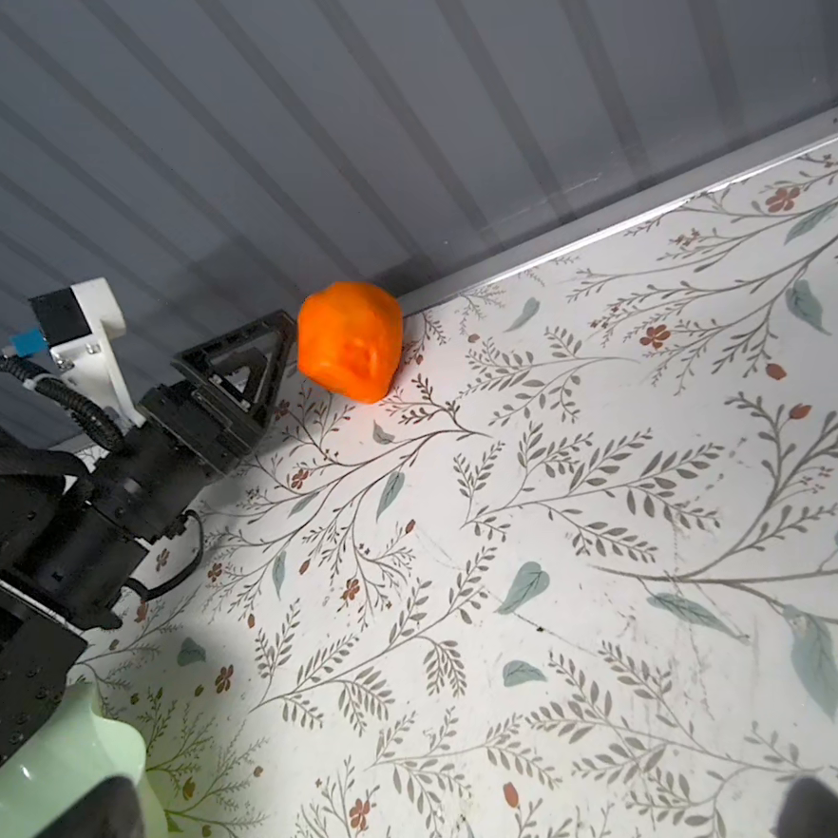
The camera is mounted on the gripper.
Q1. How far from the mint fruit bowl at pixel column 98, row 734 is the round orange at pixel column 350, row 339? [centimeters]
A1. 25.9

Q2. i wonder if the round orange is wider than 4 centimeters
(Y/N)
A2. Y

